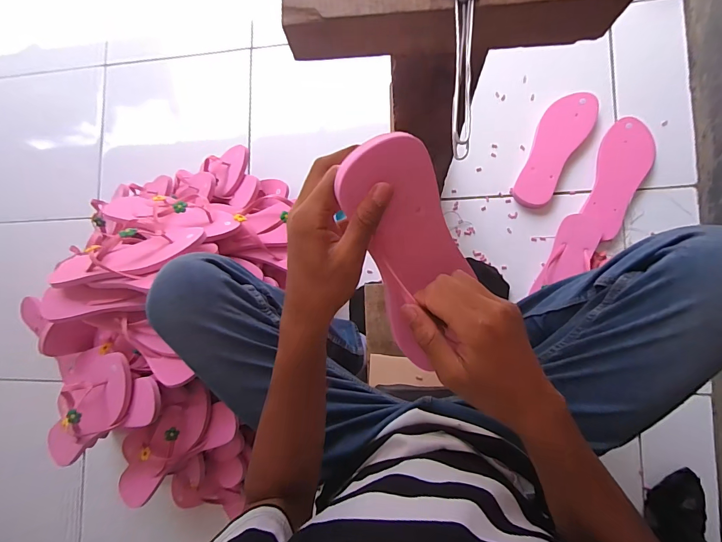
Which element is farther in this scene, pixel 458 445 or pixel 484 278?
pixel 484 278

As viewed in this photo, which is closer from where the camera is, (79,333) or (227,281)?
(227,281)

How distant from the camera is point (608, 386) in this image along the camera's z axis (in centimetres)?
37.6

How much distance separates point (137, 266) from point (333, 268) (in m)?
0.418

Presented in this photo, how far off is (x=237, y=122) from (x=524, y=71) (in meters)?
0.935

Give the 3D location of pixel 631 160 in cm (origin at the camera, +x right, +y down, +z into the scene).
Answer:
(51.5, -20.9, 69.9)

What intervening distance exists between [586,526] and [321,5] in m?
0.450

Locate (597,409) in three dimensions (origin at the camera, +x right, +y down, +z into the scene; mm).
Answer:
(251, 147, 382)

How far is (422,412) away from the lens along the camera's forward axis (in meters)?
0.465

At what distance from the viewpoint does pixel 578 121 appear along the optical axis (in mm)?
726

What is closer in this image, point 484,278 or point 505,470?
point 505,470

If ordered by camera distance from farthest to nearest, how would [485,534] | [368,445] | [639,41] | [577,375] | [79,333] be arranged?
[639,41], [79,333], [368,445], [577,375], [485,534]

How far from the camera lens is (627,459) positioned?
2.166ft

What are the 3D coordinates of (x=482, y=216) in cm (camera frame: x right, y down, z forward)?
(25.5, -11.3, 76.4)

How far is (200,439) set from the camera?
2.089 ft

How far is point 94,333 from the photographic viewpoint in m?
0.679

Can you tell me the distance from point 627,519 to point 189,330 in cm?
43.9

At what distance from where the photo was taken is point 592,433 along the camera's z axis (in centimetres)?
39.0

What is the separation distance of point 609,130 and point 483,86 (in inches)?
10.34

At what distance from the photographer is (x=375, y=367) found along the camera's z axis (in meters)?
0.656

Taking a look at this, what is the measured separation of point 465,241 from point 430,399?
38.3cm

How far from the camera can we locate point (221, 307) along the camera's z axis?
39.6 cm

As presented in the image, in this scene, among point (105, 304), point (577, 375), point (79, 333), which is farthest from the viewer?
point (79, 333)
